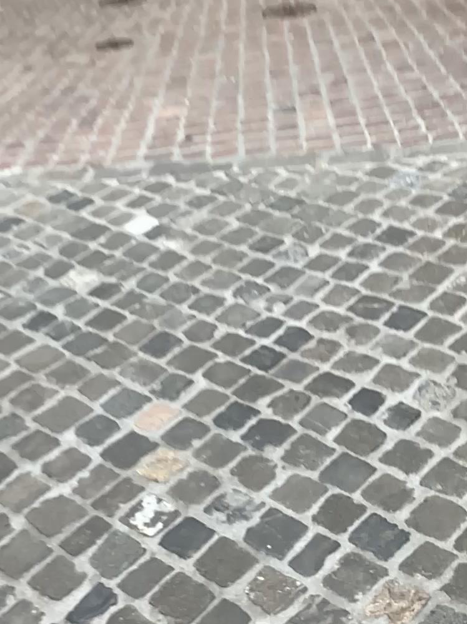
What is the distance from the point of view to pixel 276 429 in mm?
2195

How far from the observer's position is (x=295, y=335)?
250 cm

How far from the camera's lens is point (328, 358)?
2.39 metres

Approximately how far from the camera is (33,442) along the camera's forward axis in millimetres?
2311

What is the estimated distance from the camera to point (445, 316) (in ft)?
8.04

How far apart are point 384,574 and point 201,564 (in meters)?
0.35

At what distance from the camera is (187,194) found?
131 inches

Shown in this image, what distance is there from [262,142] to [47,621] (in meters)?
2.30

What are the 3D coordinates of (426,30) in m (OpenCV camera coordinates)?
(0.90, -1.31, 4.60)

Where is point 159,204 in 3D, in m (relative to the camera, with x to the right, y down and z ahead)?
(-0.24, -0.35, 3.31)

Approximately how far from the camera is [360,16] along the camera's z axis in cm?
495

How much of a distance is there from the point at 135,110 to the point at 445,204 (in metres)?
1.78

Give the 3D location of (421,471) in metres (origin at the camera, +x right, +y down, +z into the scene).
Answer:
(0.38, 0.32, 1.99)

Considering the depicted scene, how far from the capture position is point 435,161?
3267 mm

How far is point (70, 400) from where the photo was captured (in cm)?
243
